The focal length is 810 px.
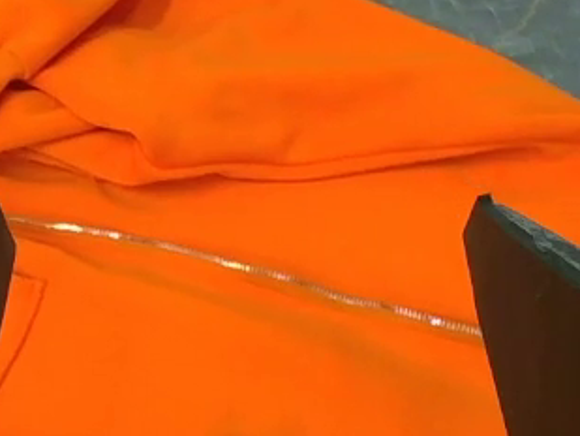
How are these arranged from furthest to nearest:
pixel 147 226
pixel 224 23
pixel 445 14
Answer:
1. pixel 445 14
2. pixel 224 23
3. pixel 147 226

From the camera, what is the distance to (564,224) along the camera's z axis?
0.443 m

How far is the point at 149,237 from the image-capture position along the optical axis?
17.64 inches

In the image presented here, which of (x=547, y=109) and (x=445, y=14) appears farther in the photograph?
(x=445, y=14)

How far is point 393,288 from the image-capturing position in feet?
1.413

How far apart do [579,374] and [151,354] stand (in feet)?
1.084

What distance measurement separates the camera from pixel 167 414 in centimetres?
39.8

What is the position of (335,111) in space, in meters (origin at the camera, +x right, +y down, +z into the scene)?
(0.026, -0.062, 0.472)

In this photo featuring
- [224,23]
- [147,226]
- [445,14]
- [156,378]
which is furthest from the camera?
[445,14]

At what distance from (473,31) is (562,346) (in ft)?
1.544

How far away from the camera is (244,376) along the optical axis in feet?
1.336

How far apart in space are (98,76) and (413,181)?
0.620 feet

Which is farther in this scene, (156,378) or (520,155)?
(520,155)

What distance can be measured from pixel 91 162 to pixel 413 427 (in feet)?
0.735

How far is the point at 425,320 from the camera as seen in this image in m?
0.420

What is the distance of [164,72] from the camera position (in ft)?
1.499

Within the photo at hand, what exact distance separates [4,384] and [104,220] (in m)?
0.101

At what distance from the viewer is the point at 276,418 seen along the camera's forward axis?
394 mm

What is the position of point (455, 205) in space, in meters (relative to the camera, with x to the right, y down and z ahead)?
(0.090, -0.008, 0.455)

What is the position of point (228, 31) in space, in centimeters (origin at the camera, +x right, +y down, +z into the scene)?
(-4.0, -12.1, 51.5)

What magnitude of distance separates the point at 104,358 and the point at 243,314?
0.073 m

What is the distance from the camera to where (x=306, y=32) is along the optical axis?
521 mm
